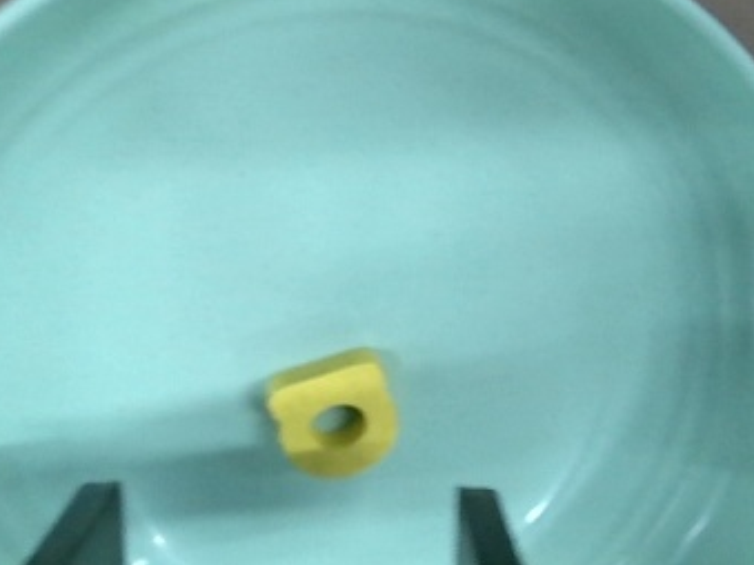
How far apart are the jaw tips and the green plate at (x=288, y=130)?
Approx. 7.6 cm
